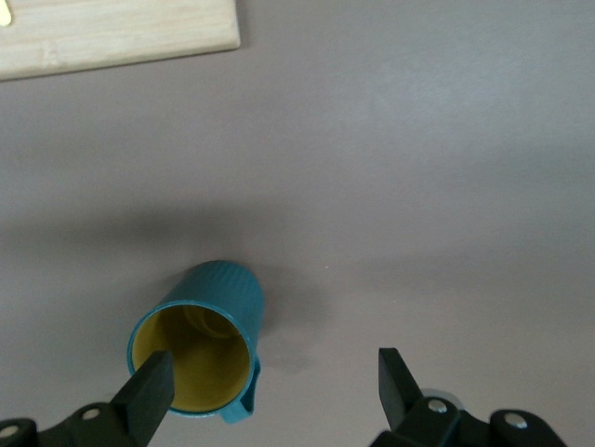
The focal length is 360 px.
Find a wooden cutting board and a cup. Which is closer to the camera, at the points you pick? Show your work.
Wooden cutting board: pixel (52, 36), depth ≈ 26.4 cm
Cup: pixel (207, 320), depth ≈ 31.4 cm
Comparison: 26.4 < 31.4
Closer: wooden cutting board
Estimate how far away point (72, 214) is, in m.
0.304
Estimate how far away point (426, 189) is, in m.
0.300
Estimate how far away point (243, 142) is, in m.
0.293
